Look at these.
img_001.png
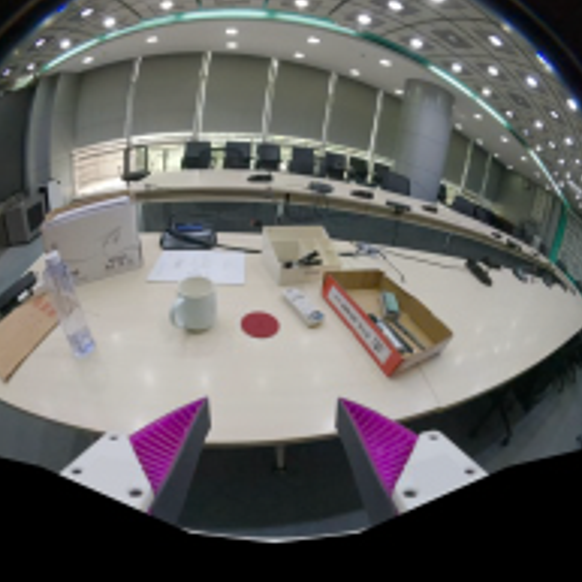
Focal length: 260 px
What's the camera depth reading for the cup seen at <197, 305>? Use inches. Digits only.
20.3
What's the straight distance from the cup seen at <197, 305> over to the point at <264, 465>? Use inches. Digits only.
36.2
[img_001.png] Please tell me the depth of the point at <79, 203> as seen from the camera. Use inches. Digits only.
27.6
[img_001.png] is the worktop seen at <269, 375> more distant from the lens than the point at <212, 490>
Nope
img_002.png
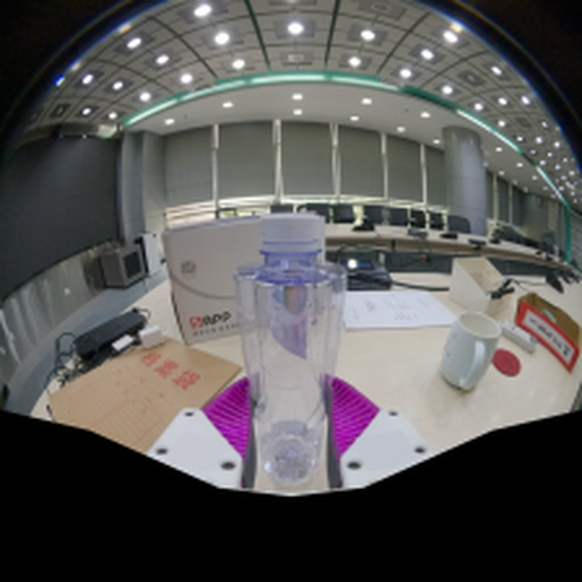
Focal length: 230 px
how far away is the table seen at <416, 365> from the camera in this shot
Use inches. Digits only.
12.9
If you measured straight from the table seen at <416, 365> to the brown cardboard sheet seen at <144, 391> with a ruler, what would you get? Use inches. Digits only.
17.7
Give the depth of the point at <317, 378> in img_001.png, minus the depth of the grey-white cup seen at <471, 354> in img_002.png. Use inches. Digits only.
11.2
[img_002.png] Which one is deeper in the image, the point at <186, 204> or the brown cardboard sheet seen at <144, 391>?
point at <186, 204>
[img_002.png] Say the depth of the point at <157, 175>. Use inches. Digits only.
149.3
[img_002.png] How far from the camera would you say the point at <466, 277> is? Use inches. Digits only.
18.9
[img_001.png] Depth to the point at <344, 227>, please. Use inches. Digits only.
108.0
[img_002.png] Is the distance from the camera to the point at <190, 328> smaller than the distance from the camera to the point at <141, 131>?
Yep
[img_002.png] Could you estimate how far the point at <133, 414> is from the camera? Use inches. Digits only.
8.8
